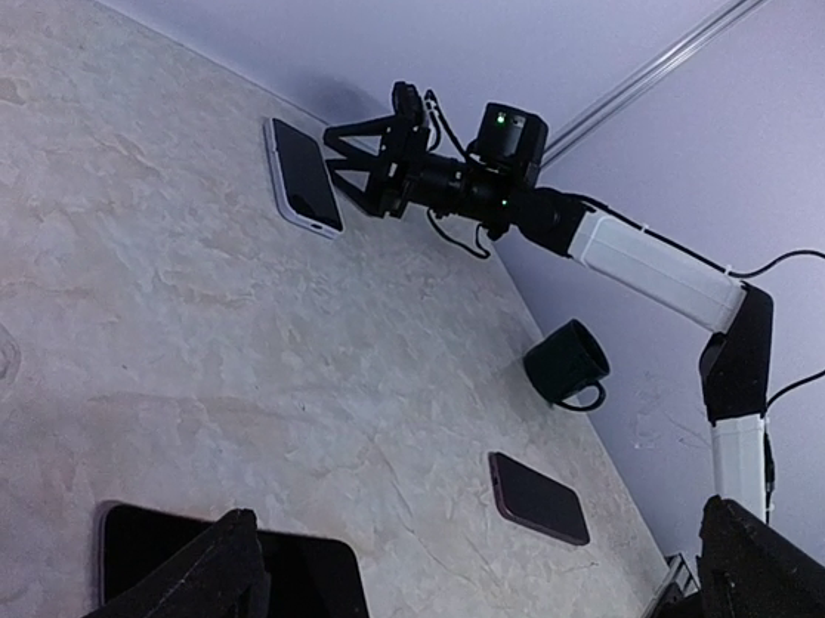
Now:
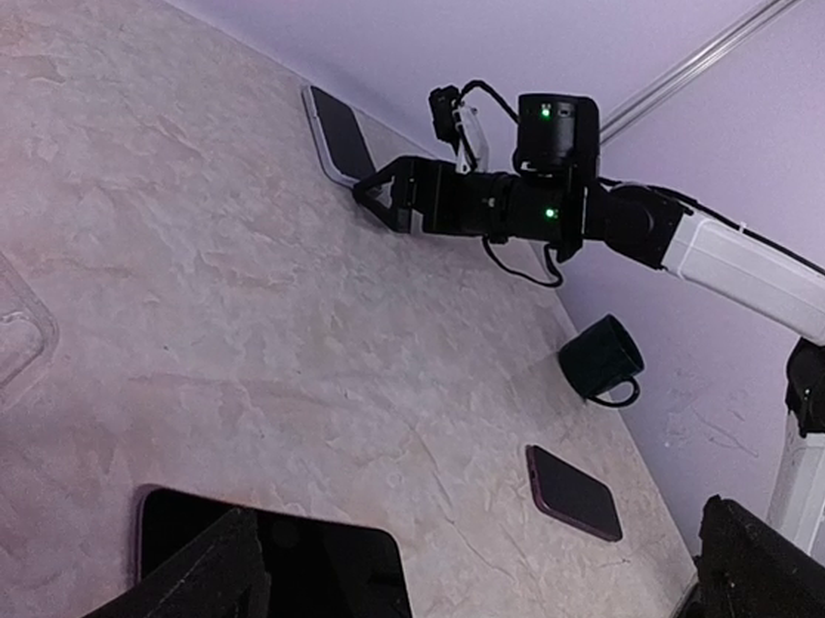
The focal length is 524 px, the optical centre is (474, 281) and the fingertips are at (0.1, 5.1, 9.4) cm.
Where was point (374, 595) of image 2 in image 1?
[332, 604]
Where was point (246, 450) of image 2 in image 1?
[204, 465]
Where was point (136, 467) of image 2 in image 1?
[98, 485]
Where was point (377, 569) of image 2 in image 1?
[334, 579]
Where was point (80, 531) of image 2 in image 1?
[46, 547]
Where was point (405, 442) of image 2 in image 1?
[364, 453]
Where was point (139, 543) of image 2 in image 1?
[102, 558]
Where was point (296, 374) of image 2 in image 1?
[253, 389]
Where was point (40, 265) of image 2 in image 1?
[3, 289]
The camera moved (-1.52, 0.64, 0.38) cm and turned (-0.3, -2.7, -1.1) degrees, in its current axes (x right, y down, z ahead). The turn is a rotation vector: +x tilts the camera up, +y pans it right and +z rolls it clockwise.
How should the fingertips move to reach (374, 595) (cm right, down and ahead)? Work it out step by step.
Same point in image 1: (332, 604)
Lens distortion: too large to triangulate
Depth by eye ~ 23.5 cm
Right of the camera ~ -5.2 cm
Down from the camera ~ 16.3 cm
From the fingertips = (right, down, depth) - fingertips = (-5.2, 16.3, 23.5) - (0.1, 5.1, 9.4) = (-5.3, 11.2, 14.1) cm
Between the fingers? no
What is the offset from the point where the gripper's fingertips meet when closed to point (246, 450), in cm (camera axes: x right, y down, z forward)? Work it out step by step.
Same point in image 1: (204, 465)
Lens distortion: too large to triangulate
Depth by eye ~ 24.1 cm
Right of the camera ~ -11.7 cm
Down from the camera ~ 8.6 cm
From the fingertips = (right, down, depth) - fingertips = (-11.7, 8.6, 24.1) - (0.1, 5.1, 9.4) = (-11.8, 3.5, 14.7) cm
Between the fingers? no
